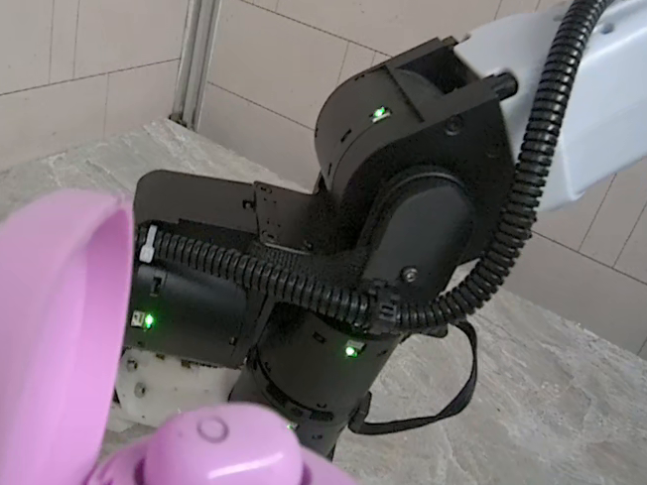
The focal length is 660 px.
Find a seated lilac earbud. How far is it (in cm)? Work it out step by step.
Pixel: (192, 479)
Endpoints: (143, 483), (298, 443)
Apparent span = sqrt((298 - 143)^2 + (483 - 443)^2) = 160 px
Actual span: about 2.0 cm
Distance = focal length * actual span / apparent span = 660 * 2.0 / 160 = 8.2 cm
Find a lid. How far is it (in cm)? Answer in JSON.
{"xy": [6, 401], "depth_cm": 6.9}
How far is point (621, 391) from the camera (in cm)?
62.2
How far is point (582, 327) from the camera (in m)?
0.70
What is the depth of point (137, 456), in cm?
8.9
